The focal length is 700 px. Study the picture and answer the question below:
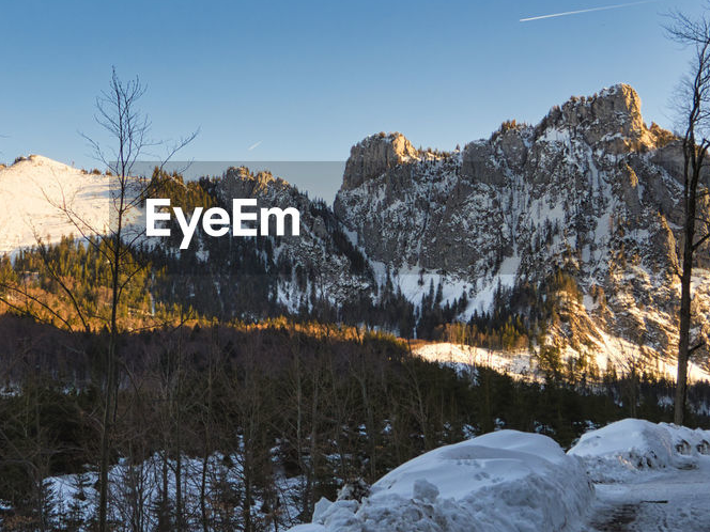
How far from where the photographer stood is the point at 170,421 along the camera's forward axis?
85.1 feet

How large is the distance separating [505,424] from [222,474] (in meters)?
35.5

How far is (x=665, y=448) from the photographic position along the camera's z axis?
66.3 feet

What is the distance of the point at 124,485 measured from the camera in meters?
31.2

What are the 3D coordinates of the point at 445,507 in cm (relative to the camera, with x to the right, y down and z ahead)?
(92, 254, 762)

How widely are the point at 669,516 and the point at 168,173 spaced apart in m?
9.36

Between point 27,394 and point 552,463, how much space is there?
37234mm

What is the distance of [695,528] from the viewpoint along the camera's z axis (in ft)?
32.0

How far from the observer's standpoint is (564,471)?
11528 millimetres

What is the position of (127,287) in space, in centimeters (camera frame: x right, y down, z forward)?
(-385, 36, 1156)

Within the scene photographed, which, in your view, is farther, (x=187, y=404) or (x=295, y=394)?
(x=295, y=394)

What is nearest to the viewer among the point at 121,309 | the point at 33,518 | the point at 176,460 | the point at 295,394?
the point at 121,309

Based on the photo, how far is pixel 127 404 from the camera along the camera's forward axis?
3087 centimetres

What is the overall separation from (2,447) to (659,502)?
35.8 metres

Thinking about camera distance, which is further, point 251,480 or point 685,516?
point 251,480

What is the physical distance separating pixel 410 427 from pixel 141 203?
142ft

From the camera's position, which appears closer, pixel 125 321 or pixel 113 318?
pixel 113 318

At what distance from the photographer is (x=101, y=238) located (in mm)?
11298

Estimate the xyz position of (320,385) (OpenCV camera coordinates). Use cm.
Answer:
(-199, 632, 3784)

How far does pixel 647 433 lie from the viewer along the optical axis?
797 inches

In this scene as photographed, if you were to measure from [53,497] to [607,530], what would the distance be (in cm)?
3957

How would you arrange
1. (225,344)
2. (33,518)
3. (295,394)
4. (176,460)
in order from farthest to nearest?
(225,344) > (295,394) > (33,518) > (176,460)

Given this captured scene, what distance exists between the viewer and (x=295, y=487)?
1584 inches
